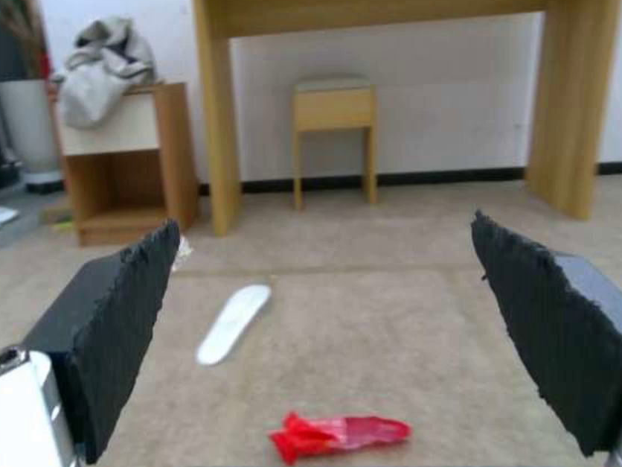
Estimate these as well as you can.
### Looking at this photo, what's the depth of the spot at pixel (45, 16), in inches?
67.2

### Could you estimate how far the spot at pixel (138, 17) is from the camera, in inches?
66.5

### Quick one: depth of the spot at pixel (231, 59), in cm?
161.0

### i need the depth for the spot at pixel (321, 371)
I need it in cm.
76.6

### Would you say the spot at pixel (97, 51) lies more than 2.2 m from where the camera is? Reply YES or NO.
NO

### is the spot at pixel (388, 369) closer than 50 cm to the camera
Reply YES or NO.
NO

